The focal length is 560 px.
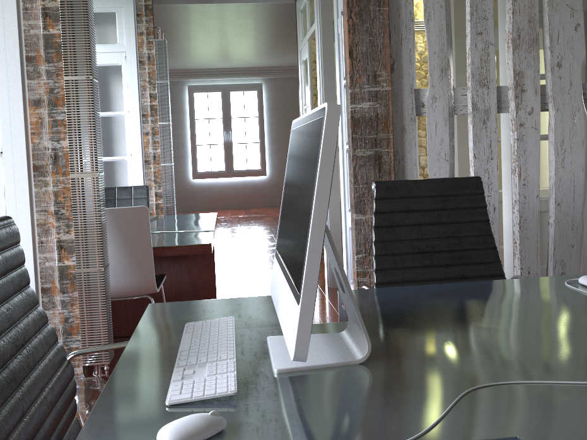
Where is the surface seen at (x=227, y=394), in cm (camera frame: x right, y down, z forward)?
(-11, 29, 94)

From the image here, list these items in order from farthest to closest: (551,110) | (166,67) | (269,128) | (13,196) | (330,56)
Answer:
(269,128) > (166,67) > (330,56) > (551,110) > (13,196)

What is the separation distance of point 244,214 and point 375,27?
878 centimetres

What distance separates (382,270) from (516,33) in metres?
1.24

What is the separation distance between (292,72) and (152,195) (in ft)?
23.6

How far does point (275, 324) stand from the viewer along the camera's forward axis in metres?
1.35

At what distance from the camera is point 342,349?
1144 millimetres

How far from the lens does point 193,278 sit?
3.58m

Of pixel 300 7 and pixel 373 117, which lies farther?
pixel 300 7

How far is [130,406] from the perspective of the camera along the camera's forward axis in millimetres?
940

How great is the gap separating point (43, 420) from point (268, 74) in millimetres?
11175

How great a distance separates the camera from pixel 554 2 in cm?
240

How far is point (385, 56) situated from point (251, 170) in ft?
31.8

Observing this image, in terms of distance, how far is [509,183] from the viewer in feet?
13.1

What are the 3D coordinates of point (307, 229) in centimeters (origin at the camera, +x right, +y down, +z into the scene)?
(2, 1, 91)

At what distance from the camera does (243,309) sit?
4.90 feet

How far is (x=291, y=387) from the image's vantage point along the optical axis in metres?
0.99

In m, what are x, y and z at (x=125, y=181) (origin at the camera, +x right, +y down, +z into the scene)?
(-1.73, -0.39, 5.71)

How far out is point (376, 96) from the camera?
7.58ft

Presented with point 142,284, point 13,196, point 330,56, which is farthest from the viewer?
point 330,56

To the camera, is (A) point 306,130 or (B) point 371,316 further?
(B) point 371,316

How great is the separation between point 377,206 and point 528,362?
1048 mm
